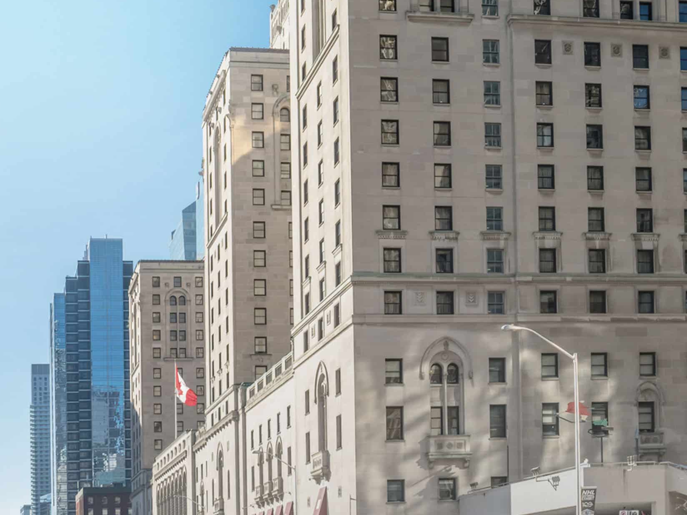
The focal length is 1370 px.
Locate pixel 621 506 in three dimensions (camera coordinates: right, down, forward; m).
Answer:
(13.91, 12.62, 70.07)

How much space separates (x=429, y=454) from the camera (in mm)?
80348

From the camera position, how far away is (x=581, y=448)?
7839cm

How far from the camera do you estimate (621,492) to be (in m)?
68.4

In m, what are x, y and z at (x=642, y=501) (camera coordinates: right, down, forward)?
(14.66, 12.08, 68.80)

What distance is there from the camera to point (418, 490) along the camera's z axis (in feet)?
263

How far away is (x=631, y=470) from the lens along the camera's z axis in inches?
2721

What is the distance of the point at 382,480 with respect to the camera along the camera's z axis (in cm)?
7968

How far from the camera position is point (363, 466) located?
79.5 metres

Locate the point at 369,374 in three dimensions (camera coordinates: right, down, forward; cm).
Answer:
(147, 687, 8015)

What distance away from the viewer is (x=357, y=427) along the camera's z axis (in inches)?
3139

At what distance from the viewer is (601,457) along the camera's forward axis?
81.4 m
